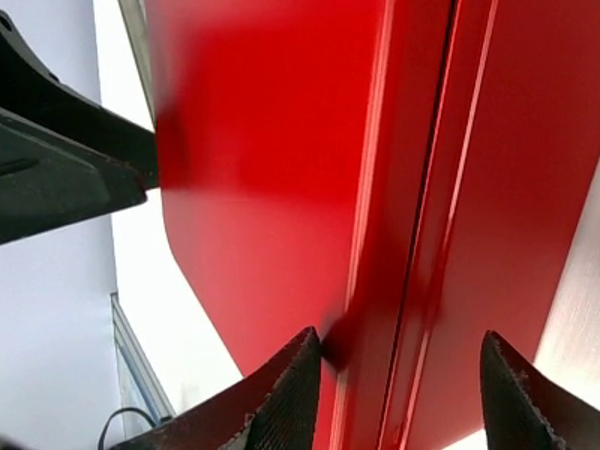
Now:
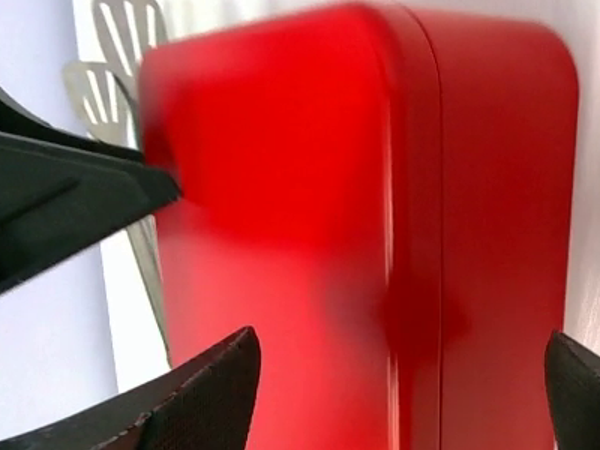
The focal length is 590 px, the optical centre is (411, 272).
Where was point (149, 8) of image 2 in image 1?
out of view
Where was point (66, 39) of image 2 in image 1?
out of view
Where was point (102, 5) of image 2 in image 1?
out of view
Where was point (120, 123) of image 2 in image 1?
out of view
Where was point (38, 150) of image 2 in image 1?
moved
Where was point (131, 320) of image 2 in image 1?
hidden
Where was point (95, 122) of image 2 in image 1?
out of view
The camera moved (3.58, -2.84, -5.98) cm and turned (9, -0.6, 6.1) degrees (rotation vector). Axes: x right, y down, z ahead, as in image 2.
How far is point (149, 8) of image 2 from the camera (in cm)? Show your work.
Match in image 1: out of view, so can't triangulate
Depth ~ 38.0 cm
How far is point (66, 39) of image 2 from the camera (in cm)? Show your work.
Match in image 1: out of view, so can't triangulate
Depth ~ 60.0 cm
